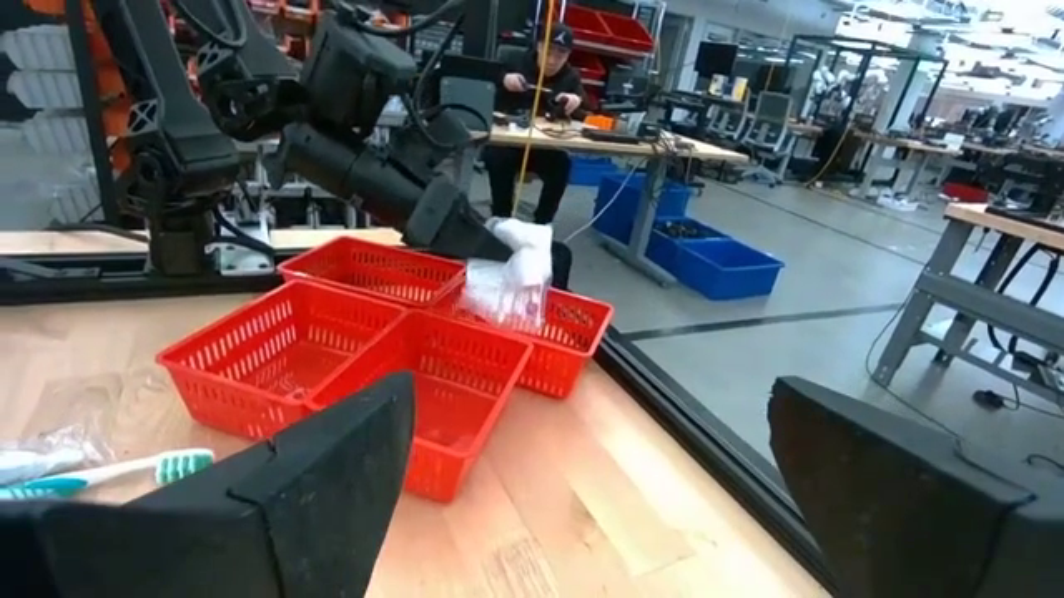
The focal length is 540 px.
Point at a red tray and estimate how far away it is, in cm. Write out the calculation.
Position in the image: (253, 366)
Edge pixels: (189, 409), (378, 301)
Span in the image = sqrt((378 - 189)**2 + (409 - 301)**2) = 218 px
Real span ~ 16.0 cm
Depth = focal length * real span / span in the image = 540 * 16.0 / 218 = 39.6 cm
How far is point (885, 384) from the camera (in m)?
2.518
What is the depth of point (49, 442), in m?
0.339
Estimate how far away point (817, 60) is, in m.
5.219
